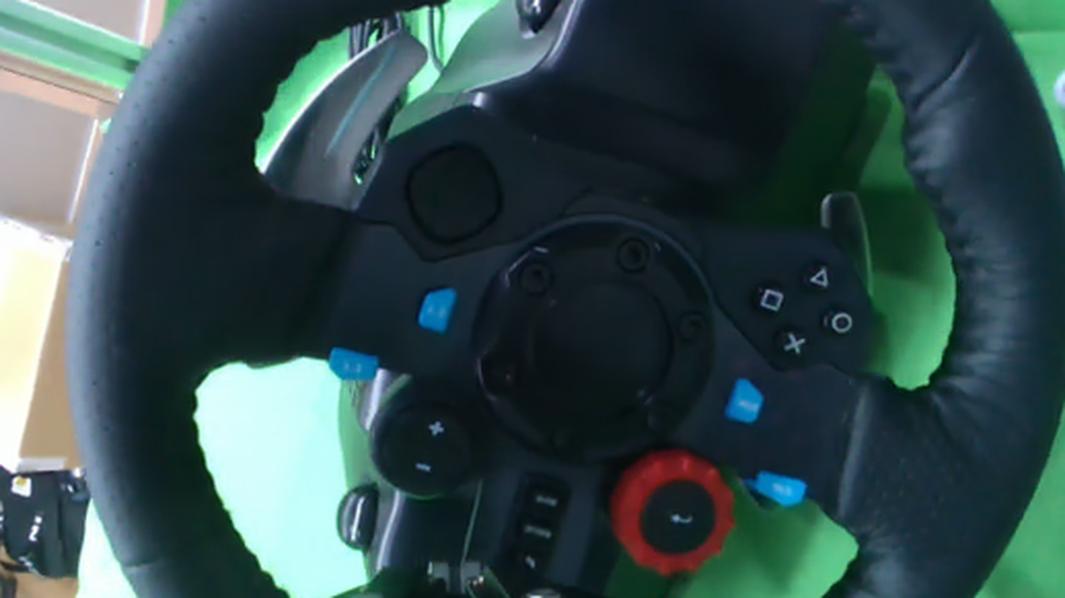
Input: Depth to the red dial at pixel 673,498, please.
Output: About 265 millimeters from the camera.
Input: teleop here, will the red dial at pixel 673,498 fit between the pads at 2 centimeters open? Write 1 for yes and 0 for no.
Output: 0
